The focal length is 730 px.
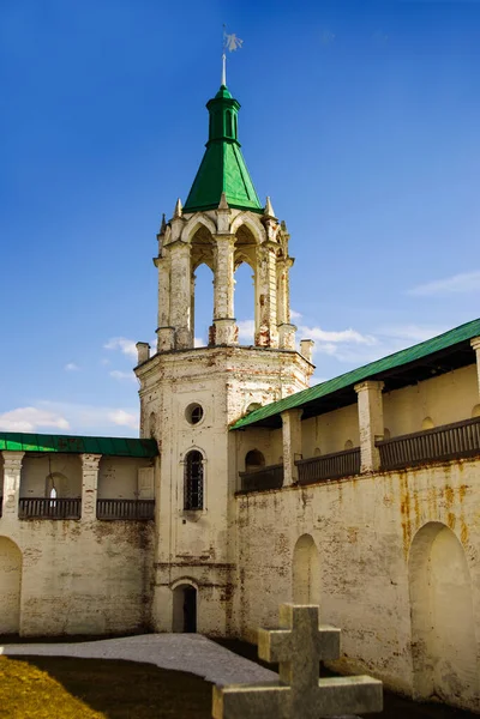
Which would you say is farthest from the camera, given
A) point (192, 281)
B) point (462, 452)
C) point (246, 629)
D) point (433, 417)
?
point (192, 281)

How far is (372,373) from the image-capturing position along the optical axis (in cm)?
1652

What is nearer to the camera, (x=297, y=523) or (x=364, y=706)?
(x=364, y=706)

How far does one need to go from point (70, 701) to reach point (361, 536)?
7.02 meters

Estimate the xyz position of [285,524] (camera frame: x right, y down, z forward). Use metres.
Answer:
(1.26, 4.62, 20.55)

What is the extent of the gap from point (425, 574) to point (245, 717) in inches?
387

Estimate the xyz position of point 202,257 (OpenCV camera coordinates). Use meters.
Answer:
(-1.46, -3.97, 28.39)

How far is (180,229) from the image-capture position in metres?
26.2

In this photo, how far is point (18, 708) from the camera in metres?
13.9

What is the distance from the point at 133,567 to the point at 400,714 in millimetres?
13236

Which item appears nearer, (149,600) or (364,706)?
(364,706)

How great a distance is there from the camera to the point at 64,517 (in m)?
24.5

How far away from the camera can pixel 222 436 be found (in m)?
24.1

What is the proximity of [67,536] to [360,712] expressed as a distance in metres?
19.4

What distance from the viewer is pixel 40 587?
23.8 metres

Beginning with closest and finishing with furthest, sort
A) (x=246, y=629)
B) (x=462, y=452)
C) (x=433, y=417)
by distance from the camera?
(x=462, y=452) → (x=433, y=417) → (x=246, y=629)

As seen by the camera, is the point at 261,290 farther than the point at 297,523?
Yes

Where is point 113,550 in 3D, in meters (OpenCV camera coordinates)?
(-4.25, 6.43, 24.66)

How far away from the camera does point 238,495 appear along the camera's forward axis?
77.6 ft

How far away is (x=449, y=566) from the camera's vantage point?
14398mm

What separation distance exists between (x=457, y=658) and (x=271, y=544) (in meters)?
8.05

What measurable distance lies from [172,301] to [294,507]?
939cm

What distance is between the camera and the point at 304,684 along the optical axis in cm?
616
